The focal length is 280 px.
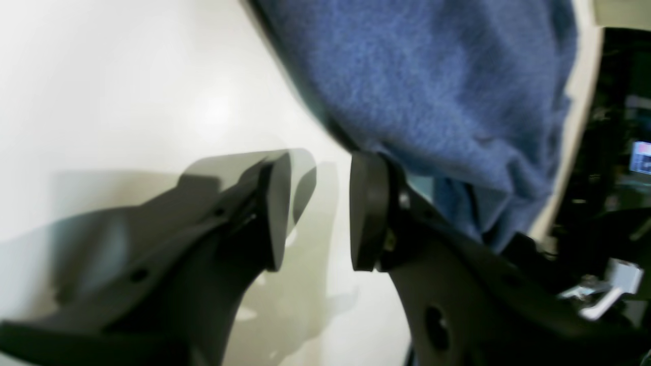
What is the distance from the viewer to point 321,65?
0.364 ft

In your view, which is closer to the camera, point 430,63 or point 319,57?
point 319,57

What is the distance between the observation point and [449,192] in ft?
0.638

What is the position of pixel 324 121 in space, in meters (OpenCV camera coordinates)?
(-0.003, -0.029, 0.125)

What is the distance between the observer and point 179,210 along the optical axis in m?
0.093

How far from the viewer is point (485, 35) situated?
17.1 centimetres

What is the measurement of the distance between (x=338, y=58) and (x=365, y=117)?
0.091ft

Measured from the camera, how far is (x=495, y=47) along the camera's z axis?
175 mm

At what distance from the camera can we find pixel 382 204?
0.084m

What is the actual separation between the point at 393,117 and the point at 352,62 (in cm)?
3.3

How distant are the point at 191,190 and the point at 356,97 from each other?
0.250ft

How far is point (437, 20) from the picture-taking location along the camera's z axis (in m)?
0.156

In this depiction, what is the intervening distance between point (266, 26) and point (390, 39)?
59mm

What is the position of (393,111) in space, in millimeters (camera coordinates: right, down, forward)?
(30, -36, 131)

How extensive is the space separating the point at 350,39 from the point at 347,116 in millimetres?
31

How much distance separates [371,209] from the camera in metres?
0.084

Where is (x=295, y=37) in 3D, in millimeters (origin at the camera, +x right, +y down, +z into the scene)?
(-13, -55, 103)

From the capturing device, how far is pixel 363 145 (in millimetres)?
139
